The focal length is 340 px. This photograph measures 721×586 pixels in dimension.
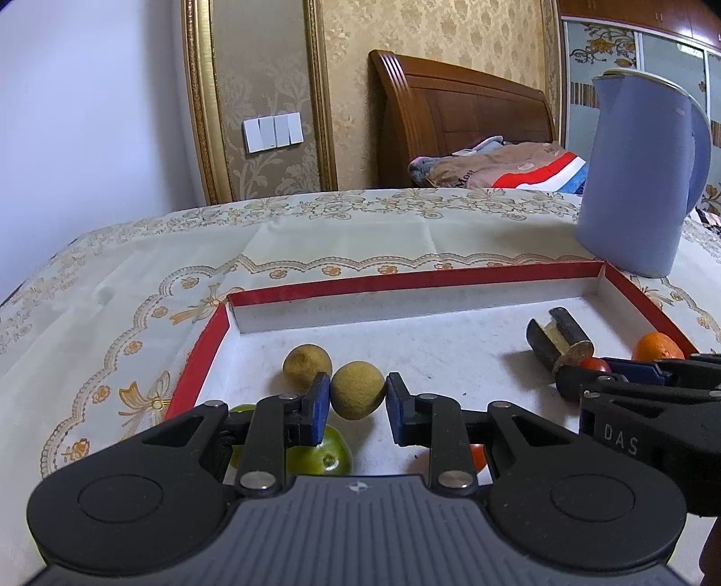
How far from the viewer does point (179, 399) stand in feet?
0.506

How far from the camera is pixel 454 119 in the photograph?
3.955 feet

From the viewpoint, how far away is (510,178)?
941 mm

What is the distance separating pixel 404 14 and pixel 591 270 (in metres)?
1.303

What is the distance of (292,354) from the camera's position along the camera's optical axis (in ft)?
0.616

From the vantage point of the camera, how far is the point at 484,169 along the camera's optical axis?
98.7 centimetres

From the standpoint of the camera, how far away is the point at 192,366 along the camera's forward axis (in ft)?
0.567

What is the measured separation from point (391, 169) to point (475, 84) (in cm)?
71.5

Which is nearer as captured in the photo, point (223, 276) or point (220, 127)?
point (223, 276)

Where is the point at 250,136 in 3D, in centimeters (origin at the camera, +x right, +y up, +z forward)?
(-27.4, 42.1, 76.9)

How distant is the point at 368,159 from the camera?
111.5cm

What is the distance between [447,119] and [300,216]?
1.033 meters

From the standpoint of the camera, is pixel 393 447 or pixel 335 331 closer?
pixel 393 447

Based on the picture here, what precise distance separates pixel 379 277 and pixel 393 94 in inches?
39.54

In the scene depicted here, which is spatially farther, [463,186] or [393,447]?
[463,186]

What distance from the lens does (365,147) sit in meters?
1.088

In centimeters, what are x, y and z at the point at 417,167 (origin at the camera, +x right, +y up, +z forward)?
(19.7, 43.3, 103.2)
